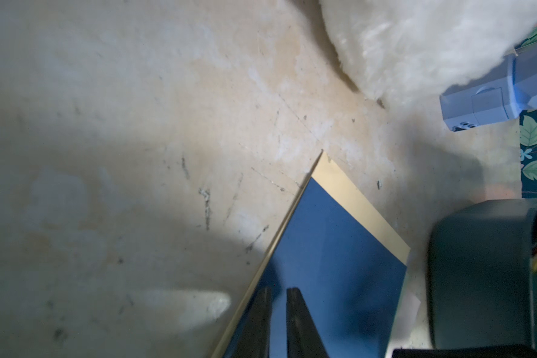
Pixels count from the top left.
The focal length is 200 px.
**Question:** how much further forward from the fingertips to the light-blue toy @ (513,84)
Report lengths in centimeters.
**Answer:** 14.7 centimeters.

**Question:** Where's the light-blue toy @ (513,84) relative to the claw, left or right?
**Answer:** Right.

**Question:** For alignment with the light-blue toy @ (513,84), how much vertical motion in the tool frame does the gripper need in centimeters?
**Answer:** Up: 8.0 centimeters.

